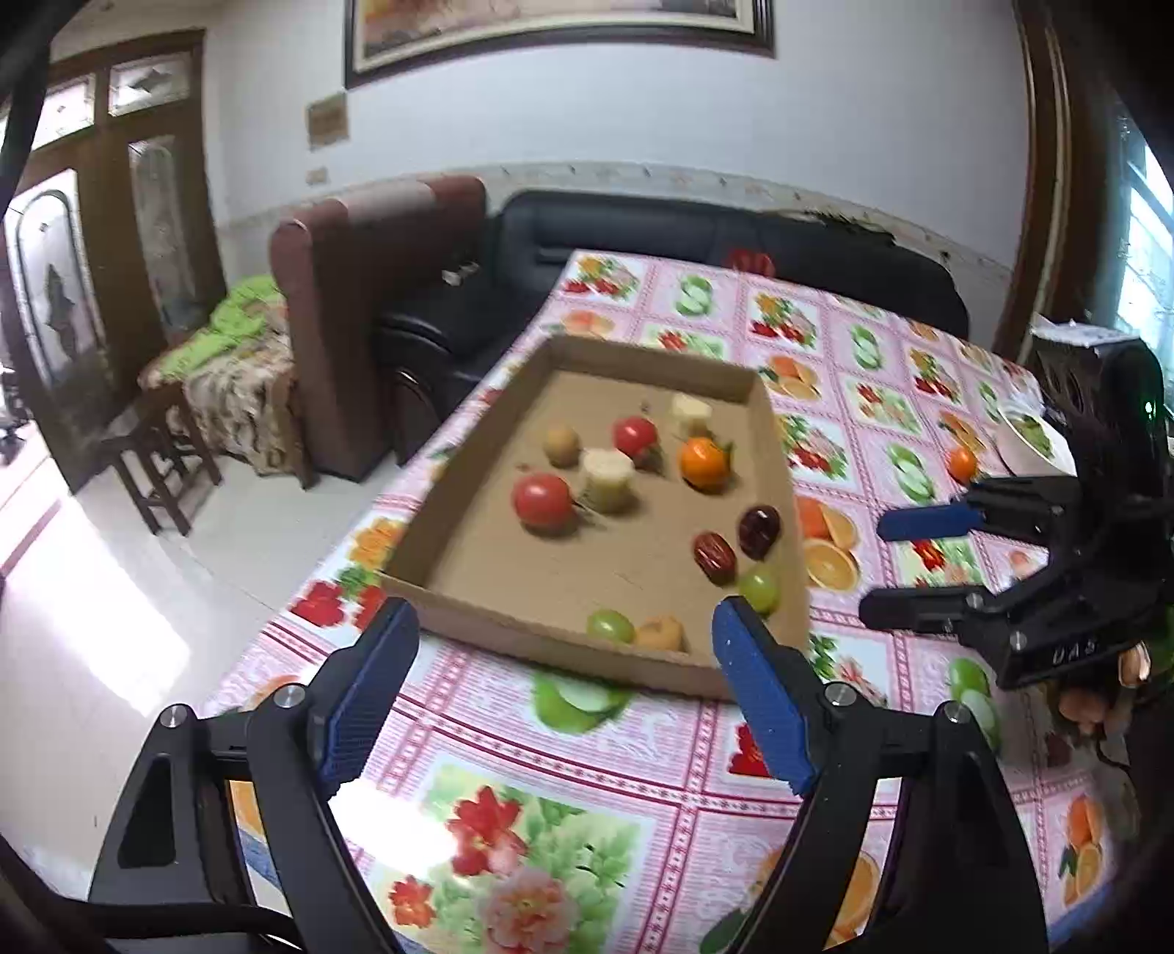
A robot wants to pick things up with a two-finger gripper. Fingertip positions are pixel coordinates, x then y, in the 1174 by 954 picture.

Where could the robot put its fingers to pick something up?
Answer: [[567, 472], [637, 521]]

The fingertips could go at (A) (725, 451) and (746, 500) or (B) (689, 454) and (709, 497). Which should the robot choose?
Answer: B

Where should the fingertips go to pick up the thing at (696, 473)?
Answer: [[657, 477], [743, 466]]

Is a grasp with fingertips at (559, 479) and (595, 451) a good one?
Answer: No

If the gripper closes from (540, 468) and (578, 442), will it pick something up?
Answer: Yes

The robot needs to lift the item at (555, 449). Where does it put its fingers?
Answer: [[529, 454], [594, 456]]

